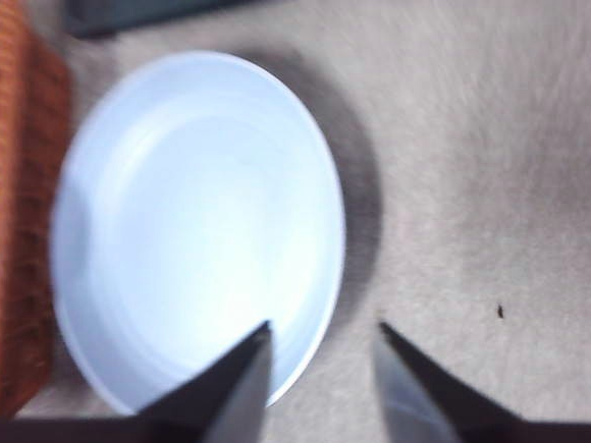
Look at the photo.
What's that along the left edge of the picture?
Something reddish-brown with a woven look
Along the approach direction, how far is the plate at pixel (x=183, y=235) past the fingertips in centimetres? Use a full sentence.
The fingertips would draw even with the plate at pixel (x=183, y=235) after a forward move of 14.7 centimeters.
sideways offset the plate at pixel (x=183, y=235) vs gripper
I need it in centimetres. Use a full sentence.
Lining my fingers up with the plate at pixel (x=183, y=235) takes a sideways move of 8.2 centimeters to the left.
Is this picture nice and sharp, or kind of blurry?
Rather blurry
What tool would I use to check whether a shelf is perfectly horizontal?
A spirit level
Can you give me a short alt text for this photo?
Gripper near a pale, round dish
